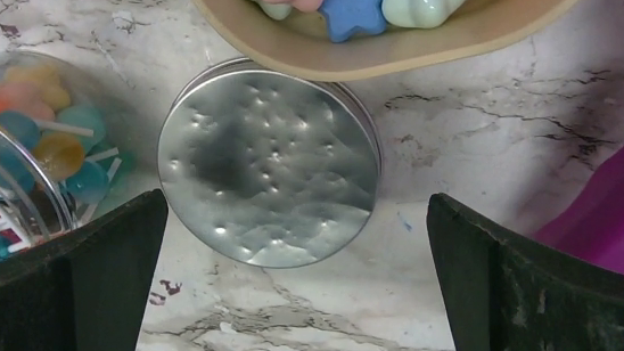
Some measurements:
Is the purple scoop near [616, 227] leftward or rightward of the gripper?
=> Right, that's it.
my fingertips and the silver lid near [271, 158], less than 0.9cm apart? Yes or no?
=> no
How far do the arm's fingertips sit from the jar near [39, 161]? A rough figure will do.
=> approx 8cm
